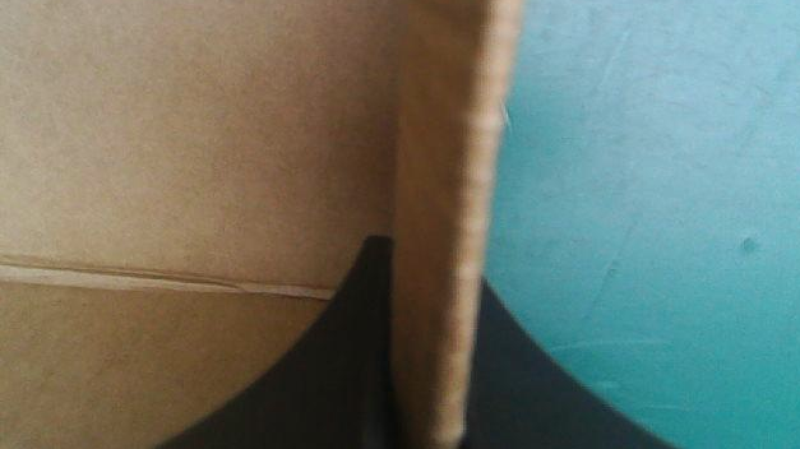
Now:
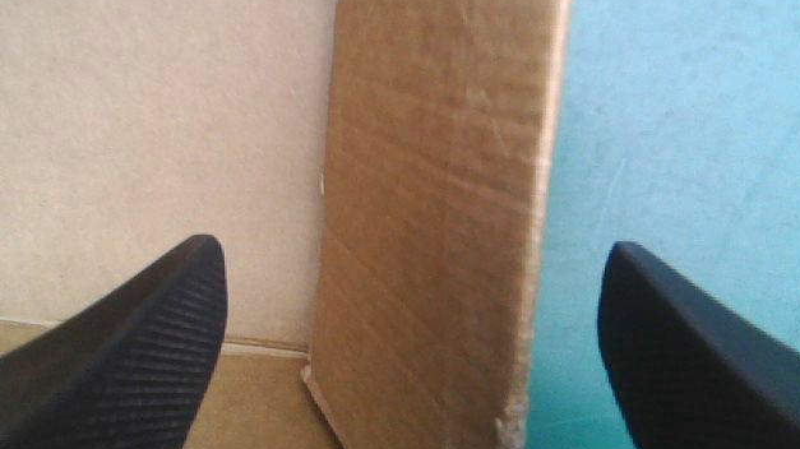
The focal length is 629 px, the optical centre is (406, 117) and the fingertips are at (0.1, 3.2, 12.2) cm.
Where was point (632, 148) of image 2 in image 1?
[636, 17]
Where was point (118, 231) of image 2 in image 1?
out of view
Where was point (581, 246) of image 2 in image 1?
[568, 144]
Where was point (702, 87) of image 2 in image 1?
out of view
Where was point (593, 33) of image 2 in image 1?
out of view
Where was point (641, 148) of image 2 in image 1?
[648, 17]
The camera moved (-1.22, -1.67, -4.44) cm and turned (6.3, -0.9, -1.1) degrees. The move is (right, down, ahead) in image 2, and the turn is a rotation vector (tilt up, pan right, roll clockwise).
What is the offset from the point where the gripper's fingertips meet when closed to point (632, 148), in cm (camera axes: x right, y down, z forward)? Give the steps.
Same point in image 1: (636, 17)
Lens distortion: small
Corrected for the turn = (636, 17) rotated by (-6.3, 0.9, 1.1) degrees = (646, 91)
Shift in y = 91 − 148 = -57 px
Pixels from centre = 91 − 117 = -26 px
Depth = (focal length × move down − pixels from centre × move ahead) ÷ shift = (629 × (-1.67) − (-26) × (-4.44)) ÷ (-57) = (-1050.43 − 115.44) ÷ (-57) = -1165.87 ÷ (-57) = 20.5 cm
Right of the camera = (x − centre x) × depth ÷ focal length = (632 − 406) × 20.5 ÷ 629 = 7.4 cm
Down from the camera = (y − centre y) × depth ÷ focal length = (148 − 117) × 20.5 ÷ 629 = 1.0 cm
Offset = (right, down, depth) − fingertips = (7.4, 1.0, 20.5) − (0.1, 3.2, 12.2) = (7.3, -2.2, 8.3) cm
Would closing now pinch that exact spot? no
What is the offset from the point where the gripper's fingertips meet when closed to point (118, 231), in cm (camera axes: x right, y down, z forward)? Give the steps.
Same point in image 1: out of view, so can't triangulate
Depth by eye ≈ 21.9 cm
Right of the camera = (x − centre x) × depth ÷ focal length = (118 − 406) × 21.9 ÷ 629 = -10.0 cm
Down from the camera = (y − centre y) × depth ÷ focal length = (231 − 117) × 21.9 ÷ 629 = 4.0 cm
Offset = (right, down, depth) − fingertips = (-10.0, 4.0, 21.9) − (0.1, 3.2, 12.2) = (-10.1, 0.8, 9.7) cm
Would closing now pinch that exact spot? no
